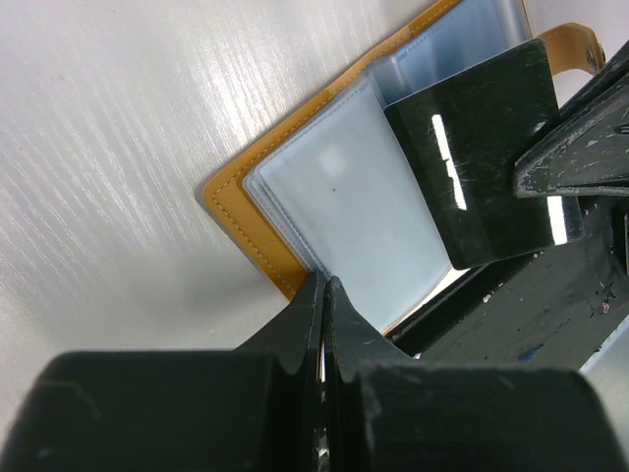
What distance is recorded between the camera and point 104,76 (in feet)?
0.344

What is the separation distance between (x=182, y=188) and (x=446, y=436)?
111 millimetres

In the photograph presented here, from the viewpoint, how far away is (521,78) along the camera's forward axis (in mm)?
127

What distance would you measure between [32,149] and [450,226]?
14.6 cm

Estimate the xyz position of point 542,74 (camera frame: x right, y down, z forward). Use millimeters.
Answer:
(73, -53, 125)

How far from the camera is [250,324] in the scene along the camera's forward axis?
0.471ft

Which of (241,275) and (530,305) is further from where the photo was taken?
(530,305)

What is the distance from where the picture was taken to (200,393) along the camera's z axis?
0.104 feet

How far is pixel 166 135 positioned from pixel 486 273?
0.586 feet

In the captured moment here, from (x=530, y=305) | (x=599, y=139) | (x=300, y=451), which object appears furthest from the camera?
(x=530, y=305)

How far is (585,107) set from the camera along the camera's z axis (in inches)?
4.97

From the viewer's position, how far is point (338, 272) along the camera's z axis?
0.151 m

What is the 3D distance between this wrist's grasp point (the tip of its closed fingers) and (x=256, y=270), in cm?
2.7

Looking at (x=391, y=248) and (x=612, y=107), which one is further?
(x=391, y=248)

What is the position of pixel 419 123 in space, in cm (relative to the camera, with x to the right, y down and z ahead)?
(3.7, -4.2, 14.2)

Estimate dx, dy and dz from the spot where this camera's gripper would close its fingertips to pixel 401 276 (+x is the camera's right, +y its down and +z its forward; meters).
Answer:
(0.034, -0.002, 0.014)

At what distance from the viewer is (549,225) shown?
0.151 meters

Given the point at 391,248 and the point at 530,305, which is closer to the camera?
the point at 391,248

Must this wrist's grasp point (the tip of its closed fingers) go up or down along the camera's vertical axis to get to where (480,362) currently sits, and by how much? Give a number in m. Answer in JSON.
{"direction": "down", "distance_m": 0.053}

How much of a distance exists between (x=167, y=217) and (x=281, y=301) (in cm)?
5.3

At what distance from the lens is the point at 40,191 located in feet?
0.339

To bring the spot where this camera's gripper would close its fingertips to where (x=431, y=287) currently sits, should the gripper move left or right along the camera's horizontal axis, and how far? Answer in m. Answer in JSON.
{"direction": "right", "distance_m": 0.049}

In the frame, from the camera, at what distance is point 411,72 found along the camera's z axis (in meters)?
0.144

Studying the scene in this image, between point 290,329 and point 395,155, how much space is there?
87mm

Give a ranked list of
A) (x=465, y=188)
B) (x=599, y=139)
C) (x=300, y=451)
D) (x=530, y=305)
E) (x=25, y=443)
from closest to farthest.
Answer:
(x=25, y=443)
(x=300, y=451)
(x=599, y=139)
(x=465, y=188)
(x=530, y=305)

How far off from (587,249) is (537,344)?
73 mm

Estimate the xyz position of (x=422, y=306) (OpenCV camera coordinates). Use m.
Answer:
(0.053, 0.036, 0.198)
